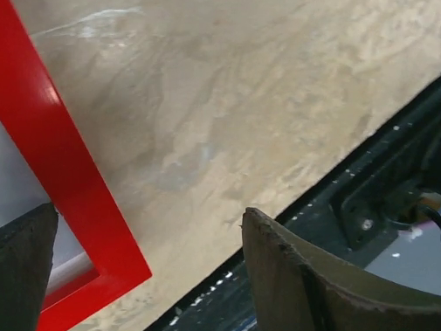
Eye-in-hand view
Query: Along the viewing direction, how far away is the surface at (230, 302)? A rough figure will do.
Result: Around 27 centimeters.
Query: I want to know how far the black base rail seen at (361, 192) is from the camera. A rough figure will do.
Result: The depth is 28 centimeters.
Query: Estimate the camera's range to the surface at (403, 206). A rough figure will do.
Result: Depth: 31 centimeters.
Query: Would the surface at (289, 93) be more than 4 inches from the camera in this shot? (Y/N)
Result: Y.
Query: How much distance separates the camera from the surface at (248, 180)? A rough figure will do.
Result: 22 centimeters.
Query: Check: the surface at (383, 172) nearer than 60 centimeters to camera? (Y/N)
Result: Y.
